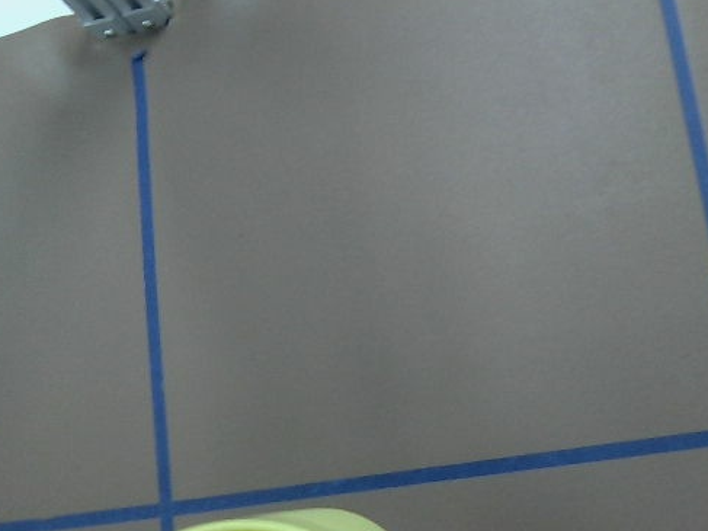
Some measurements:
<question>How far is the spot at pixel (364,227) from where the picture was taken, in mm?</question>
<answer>around 483 millimeters</answer>
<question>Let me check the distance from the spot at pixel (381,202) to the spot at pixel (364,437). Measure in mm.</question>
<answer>around 165 millimeters</answer>
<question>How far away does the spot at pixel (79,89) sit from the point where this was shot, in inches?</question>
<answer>around 22.1 inches</answer>
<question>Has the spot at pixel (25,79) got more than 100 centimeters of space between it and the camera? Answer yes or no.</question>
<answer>no</answer>
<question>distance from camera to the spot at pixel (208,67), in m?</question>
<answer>around 0.539 meters</answer>
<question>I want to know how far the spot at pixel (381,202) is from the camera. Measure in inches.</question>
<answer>around 19.1 inches</answer>
